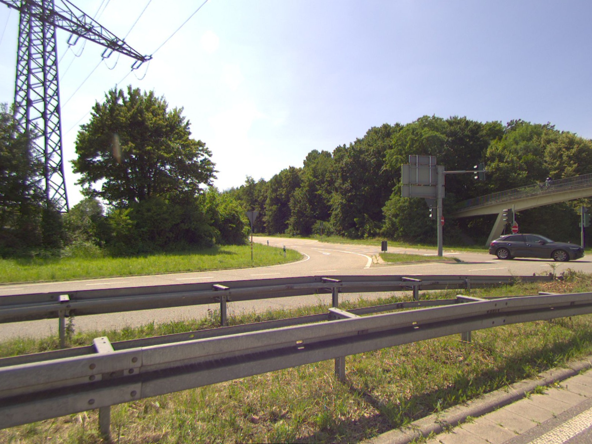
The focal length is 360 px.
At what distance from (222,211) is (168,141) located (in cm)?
1124

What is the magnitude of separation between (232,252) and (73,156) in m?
14.0

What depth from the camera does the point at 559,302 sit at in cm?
521

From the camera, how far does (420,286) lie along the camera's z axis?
311 inches

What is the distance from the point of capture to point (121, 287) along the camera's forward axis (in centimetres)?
1010

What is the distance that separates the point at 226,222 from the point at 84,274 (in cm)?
2171

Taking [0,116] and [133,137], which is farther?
[133,137]

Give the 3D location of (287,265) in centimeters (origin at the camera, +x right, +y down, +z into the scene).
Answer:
(-43, 207, 1782)

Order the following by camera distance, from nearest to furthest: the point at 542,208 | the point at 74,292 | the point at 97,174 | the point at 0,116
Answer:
the point at 74,292 < the point at 0,116 < the point at 97,174 < the point at 542,208

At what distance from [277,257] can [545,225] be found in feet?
137

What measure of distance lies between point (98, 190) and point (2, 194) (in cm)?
760

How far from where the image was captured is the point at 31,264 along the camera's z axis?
46.0 ft

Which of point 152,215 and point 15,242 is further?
point 152,215

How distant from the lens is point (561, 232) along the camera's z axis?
50605 millimetres

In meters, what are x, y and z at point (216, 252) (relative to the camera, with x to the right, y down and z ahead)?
(-4.97, 1.84, 22.45)

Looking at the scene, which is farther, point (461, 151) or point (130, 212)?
point (461, 151)

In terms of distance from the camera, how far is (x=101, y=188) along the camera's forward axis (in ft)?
95.0

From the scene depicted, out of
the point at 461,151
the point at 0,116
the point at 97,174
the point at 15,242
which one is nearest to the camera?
the point at 15,242

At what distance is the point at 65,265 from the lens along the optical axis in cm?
1478

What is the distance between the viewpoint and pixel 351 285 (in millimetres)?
6966

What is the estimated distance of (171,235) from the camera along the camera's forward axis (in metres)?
24.0

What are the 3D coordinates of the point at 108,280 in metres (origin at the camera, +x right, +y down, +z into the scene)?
(-6.23, 1.87, 11.81)

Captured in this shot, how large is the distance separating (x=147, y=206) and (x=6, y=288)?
13354 mm
